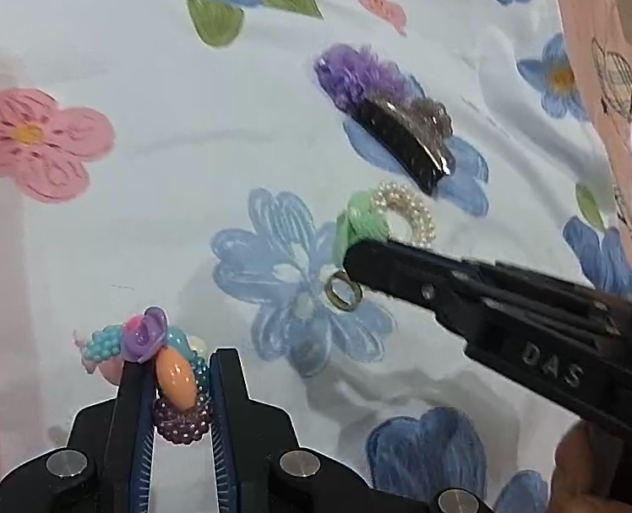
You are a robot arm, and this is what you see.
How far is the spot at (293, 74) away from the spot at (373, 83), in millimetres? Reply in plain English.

Straight-line distance, the spot at (293, 74) to the spot at (373, 83): 66 mm.

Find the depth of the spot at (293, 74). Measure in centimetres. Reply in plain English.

The depth of the spot at (293, 74) is 39.0 cm.

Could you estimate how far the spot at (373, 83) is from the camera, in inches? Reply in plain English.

The camera is separated from the spot at (373, 83) by 16.0 in.

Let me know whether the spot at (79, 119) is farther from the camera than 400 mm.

no

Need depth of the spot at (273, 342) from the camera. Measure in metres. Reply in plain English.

Relative to the camera, the spot at (273, 342) sits at a depth of 0.250 m.

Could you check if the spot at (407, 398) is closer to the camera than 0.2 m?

no

